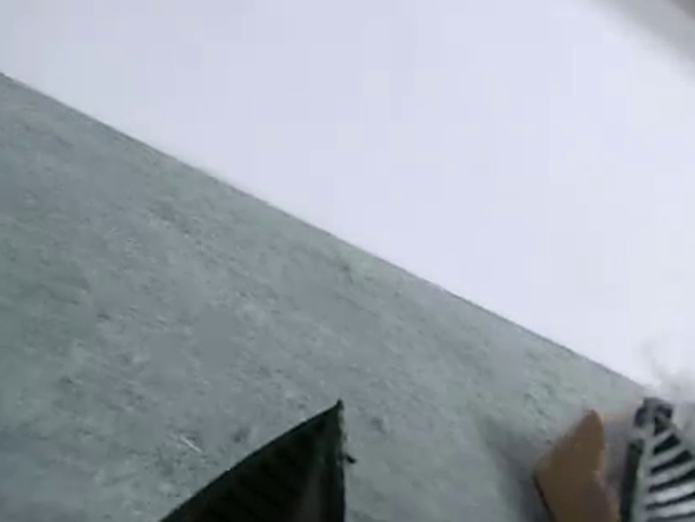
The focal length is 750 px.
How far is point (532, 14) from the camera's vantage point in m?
0.424

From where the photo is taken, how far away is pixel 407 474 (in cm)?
33.3

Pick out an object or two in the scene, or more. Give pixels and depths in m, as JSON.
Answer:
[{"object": "white wall", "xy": [407, 94], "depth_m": 0.443}]

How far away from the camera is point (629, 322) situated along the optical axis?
1.769 feet

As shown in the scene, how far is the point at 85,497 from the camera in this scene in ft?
0.791

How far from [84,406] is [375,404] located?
14.2 cm

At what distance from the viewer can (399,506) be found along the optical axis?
0.313 meters

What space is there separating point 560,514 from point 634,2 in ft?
0.926

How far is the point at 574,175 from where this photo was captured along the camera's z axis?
0.476 metres

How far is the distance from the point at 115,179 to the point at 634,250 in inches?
13.22

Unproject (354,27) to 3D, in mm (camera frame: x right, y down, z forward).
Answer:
(4, -128, 423)

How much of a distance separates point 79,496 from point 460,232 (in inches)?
12.31

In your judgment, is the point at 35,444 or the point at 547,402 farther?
the point at 547,402

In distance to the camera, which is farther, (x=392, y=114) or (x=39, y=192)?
(x=392, y=114)

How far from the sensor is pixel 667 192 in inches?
19.16

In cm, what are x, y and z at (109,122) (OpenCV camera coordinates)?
(-13.5, -7.8, 44.4)

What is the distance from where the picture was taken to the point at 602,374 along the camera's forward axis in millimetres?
540

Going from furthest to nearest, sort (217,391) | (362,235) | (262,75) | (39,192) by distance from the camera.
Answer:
(362,235)
(262,75)
(39,192)
(217,391)
